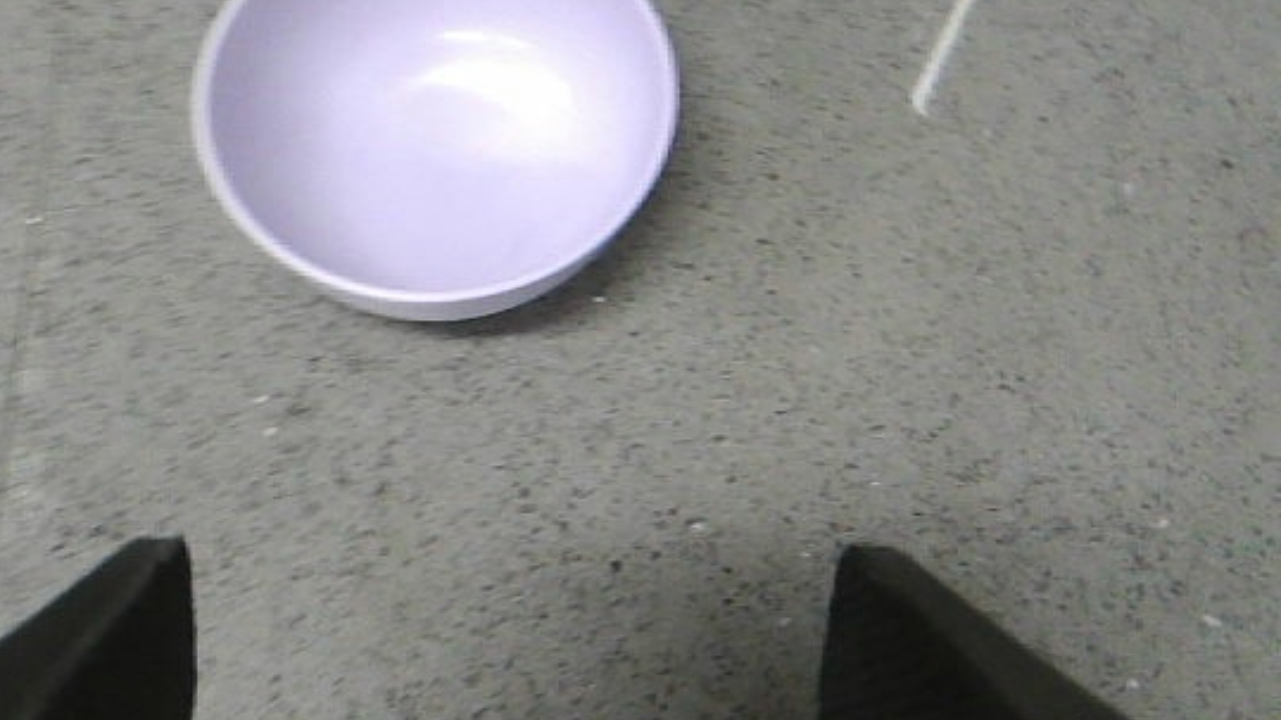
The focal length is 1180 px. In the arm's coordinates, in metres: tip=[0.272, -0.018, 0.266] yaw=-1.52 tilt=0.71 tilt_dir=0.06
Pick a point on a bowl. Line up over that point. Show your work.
Bowl: pixel (438, 86)
Going straight down, the gripper lands at: (506, 702)
Error right in the picture ≈ -0.026 m
Error up in the picture ≈ 0.188 m
Picture right, in the arm's axes = (cos(yaw), sin(yaw)) = (cos(-1.52), sin(-1.52)) = (0.051, -0.999)
Picture up, in the arm's axes = (-sin(yaw), cos(yaw)) = (0.999, 0.051)
Move = error right × picture right + error up × picture up = -0.026 × (0.051, -0.999) + 0.188 × (0.999, 0.051) = (0.186, 0.036) m
Goal = tip + move = (0.272, -0.018) + (0.186, 0.036) = (0.458, 0.018) m
Length of the move = √(0.186² + 0.036²) = 0.189 m
Lined up before the move (within 0.02 m)? 0.189 ≥ 0.02, so no
